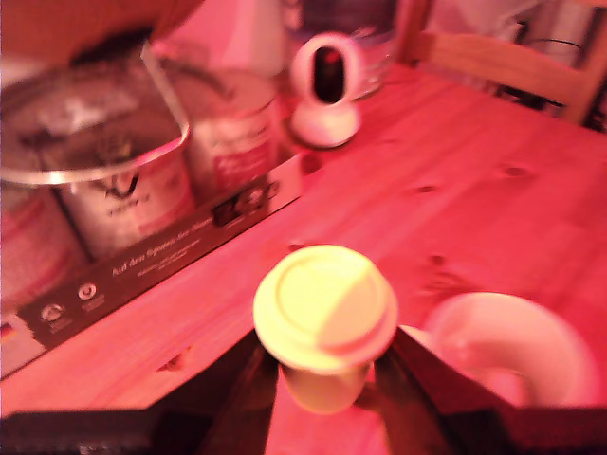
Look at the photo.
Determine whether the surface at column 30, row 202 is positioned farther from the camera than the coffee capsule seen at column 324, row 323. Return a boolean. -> true
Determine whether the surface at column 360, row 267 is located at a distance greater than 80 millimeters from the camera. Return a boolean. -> true
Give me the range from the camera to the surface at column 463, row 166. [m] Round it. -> 0.51 meters
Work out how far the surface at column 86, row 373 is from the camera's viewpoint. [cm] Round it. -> 32 centimeters
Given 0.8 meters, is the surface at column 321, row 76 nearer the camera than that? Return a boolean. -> true
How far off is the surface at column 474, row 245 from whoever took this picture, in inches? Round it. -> 16 inches
